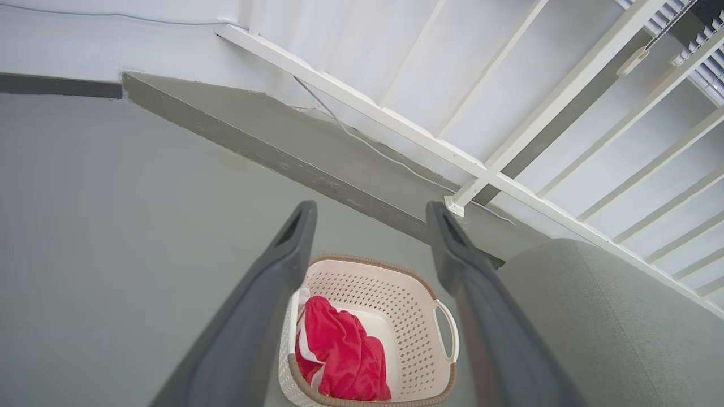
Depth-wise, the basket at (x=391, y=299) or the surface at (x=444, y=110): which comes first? Should be the basket at (x=391, y=299).
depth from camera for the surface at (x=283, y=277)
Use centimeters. Approximately 7.6cm.
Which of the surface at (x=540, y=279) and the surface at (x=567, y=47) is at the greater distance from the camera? The surface at (x=567, y=47) is further away.
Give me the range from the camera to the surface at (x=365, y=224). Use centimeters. Its depth is about 81.5cm.
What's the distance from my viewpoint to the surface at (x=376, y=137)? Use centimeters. Close to 109.3cm.
